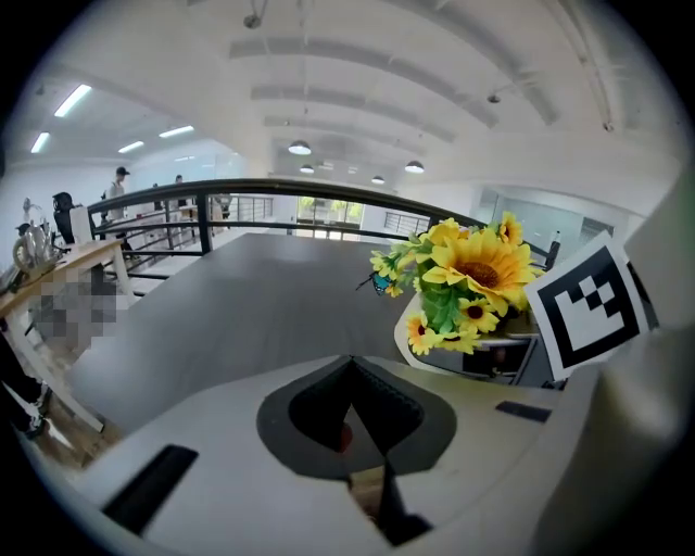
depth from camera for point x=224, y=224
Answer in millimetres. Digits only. 774
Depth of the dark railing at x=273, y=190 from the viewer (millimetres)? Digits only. 725
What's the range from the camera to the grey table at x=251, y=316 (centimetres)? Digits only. 24.2
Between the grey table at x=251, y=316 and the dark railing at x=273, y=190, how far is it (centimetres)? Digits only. 72.7
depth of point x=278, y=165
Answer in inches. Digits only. 200.8
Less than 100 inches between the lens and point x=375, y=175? no
